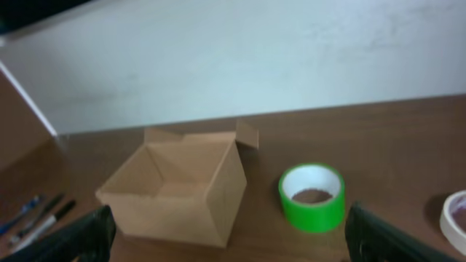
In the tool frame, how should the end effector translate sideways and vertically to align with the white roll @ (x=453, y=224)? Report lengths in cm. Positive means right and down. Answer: [+24.7, +13.3]
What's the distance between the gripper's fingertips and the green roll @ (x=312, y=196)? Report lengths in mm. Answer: 309
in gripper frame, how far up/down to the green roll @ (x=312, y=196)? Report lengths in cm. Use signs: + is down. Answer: +17.6
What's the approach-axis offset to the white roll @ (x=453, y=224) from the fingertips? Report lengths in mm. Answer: 125
